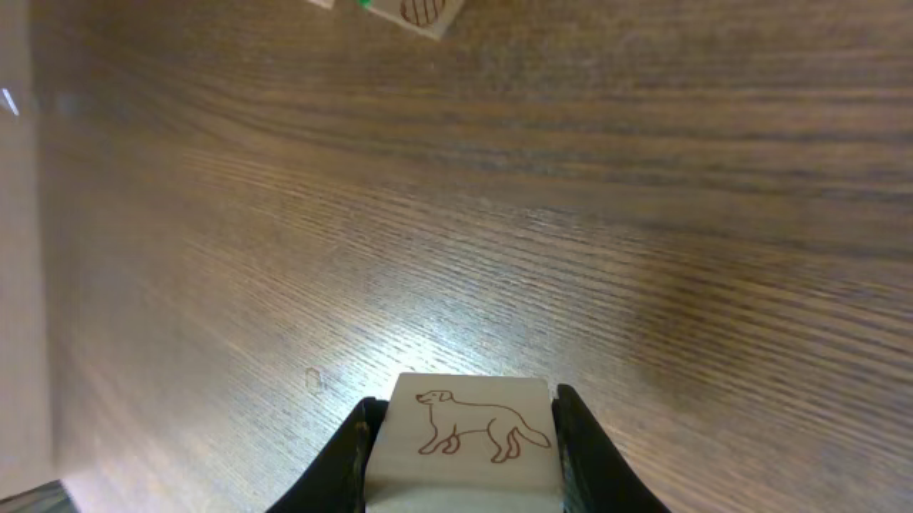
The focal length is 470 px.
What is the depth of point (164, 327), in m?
0.288
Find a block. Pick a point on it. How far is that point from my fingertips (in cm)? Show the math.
Where the fingertips would meet: at (453, 421), depth ≈ 9.5 cm
Block: at (464, 455), depth ≈ 7.6 cm
Ahead = object depth - fingertip depth = 7.6 - 9.5 = -1.9 cm
Right of the fingertips ≈ 0.2 cm
Down from the fingertips ≈ -0.1 cm
Straight-line distance = sqrt(ahead^2 + right^2 + down^2) = sqrt((-1.9)^2 + 0.2^2 + (-0.1)^2) = 1.9 cm
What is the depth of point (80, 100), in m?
0.347
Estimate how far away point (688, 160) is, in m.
0.103
